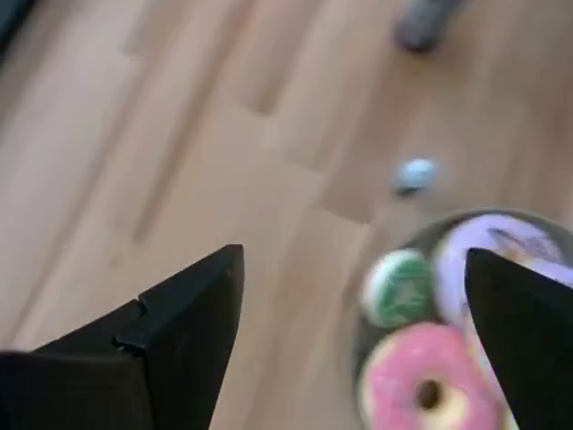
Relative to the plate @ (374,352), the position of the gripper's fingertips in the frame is higher.
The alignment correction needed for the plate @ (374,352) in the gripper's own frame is 2 cm to the right and 12 cm down.
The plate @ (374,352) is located 16 cm from the end effector's fingertips.
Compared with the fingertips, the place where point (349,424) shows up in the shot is lower.
